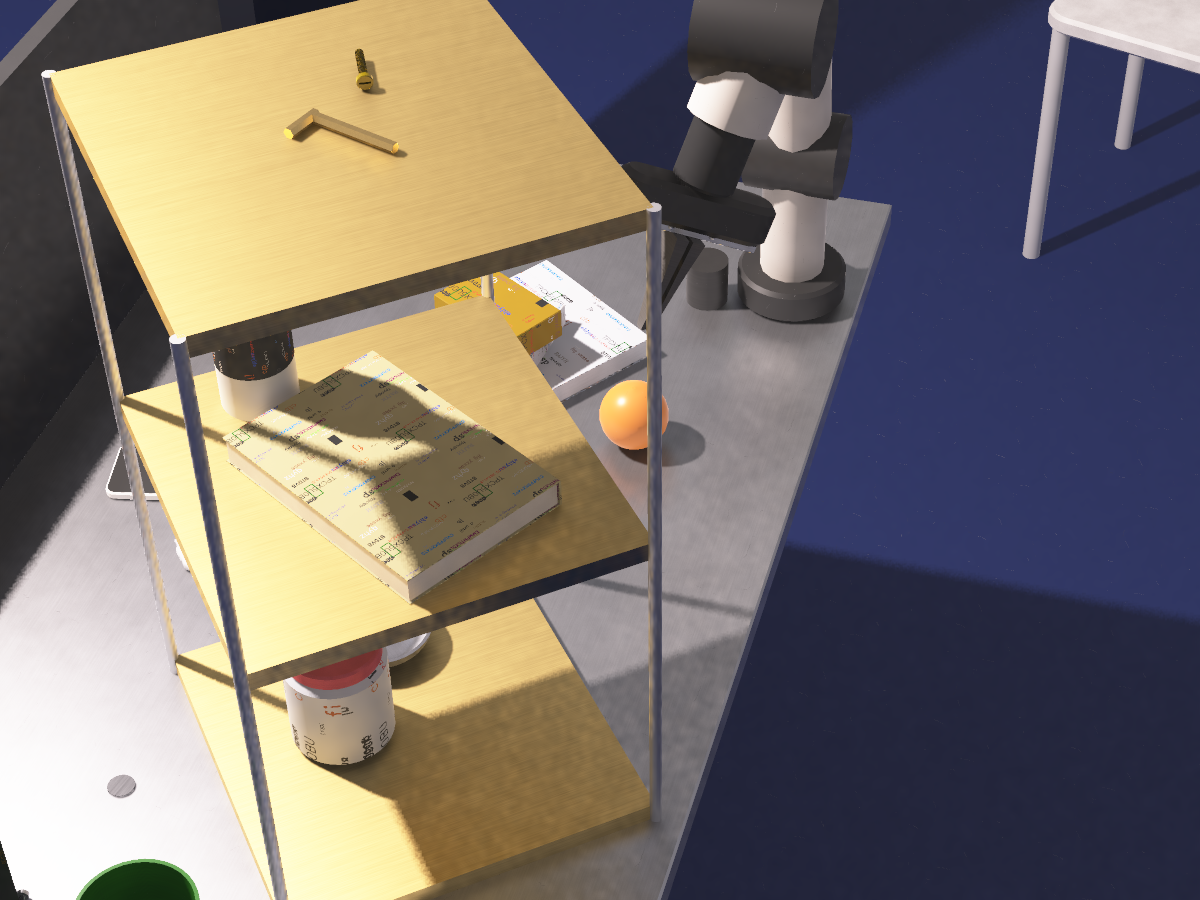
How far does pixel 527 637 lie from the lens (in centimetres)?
189.1

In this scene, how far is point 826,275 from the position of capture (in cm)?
223.1

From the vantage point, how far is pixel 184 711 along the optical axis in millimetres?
1857

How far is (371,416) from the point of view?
5.360 ft

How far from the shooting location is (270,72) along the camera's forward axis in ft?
4.912

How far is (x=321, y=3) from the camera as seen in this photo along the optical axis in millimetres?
3062

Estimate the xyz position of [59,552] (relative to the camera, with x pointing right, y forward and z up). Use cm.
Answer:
(-48.7, 200.3, -9.2)

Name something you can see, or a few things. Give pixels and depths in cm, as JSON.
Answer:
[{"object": "cylinder", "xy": [708, 280], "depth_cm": 222.3}, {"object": "hex key", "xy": [340, 129], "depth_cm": 143.5}]

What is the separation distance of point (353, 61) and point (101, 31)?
0.805m

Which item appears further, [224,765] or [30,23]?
[30,23]

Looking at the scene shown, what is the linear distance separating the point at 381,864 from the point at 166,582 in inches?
15.45

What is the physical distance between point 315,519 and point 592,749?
355 millimetres

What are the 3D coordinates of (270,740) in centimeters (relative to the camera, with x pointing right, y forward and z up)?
(-26.8, 181.0, -23.6)

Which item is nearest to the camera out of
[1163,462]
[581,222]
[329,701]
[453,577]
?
[581,222]

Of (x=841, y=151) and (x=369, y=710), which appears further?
(x=841, y=151)

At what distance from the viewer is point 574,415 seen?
2131 mm

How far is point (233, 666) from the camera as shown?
1.461 metres

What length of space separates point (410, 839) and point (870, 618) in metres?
1.457
